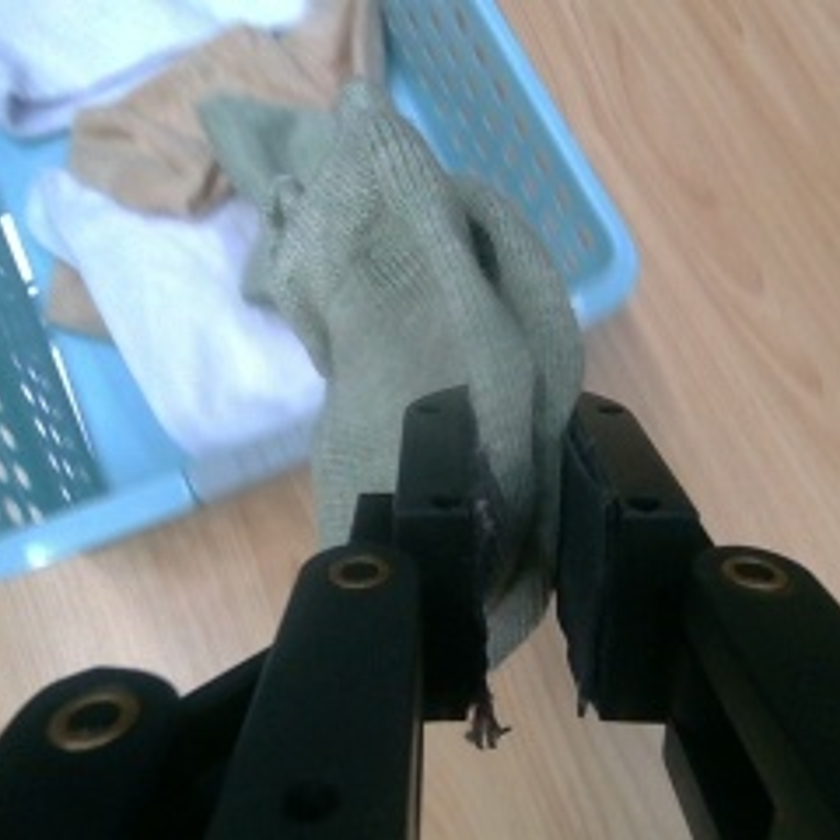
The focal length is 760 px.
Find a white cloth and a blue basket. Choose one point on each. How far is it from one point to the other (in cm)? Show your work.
White cloth: pixel (222, 372), depth ~ 26.6 cm
Blue basket: pixel (43, 467), depth ~ 27.0 cm
Gap across the image ~ 7.3 cm
Depth gap = 27.0 - 26.6 = 0.4 cm
Total distance = sqrt(gap across the image**2 + depth gap**2) = sqrt(7.3**2 + 0.4**2) = 7.3 cm
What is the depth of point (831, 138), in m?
0.346
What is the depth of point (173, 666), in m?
0.262
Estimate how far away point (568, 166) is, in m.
0.234
